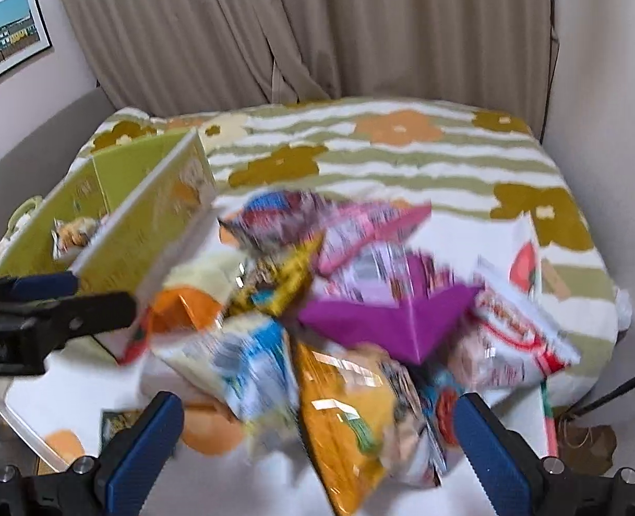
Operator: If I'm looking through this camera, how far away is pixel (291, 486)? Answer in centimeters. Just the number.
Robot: 19.1
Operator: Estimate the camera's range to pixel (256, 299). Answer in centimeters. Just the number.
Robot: 24.3
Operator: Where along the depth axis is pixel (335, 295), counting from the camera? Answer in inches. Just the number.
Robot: 7.8
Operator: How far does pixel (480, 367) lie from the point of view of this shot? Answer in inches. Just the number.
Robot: 6.6
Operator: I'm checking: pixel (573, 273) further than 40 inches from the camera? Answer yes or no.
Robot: No.
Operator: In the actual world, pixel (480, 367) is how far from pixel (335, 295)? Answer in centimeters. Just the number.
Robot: 10.1
